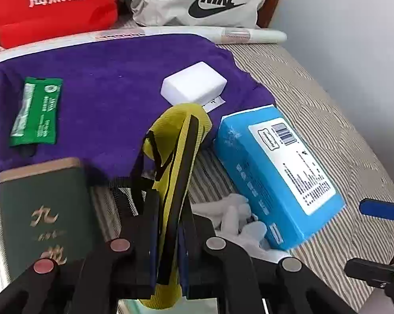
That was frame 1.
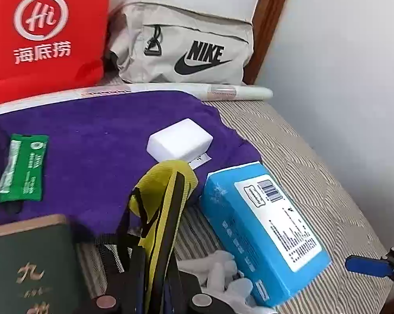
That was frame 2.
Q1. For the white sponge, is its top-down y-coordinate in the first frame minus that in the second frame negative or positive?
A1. Negative.

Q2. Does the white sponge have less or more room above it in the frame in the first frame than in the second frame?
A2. Less.

